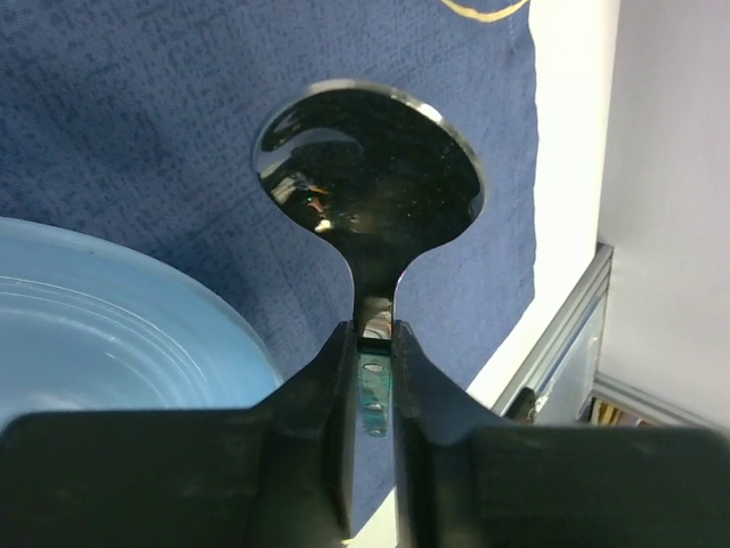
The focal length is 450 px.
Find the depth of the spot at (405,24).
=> Approximately 16.7 cm.
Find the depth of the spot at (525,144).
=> Approximately 27.0 cm.
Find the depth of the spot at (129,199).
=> Approximately 11.7 cm.
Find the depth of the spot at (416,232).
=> Approximately 12.1 cm.
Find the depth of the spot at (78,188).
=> Approximately 10.7 cm.
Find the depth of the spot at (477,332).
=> Approximately 31.8 cm.
